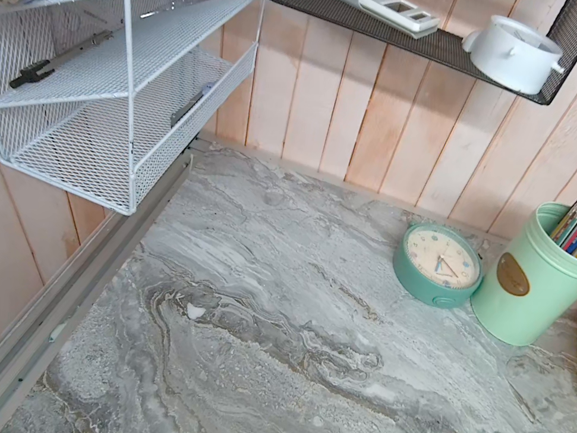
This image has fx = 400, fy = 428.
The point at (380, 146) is 60 millimetres above the table.
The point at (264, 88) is 84 millimetres above the table.
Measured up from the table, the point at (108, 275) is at 0 millimetres.
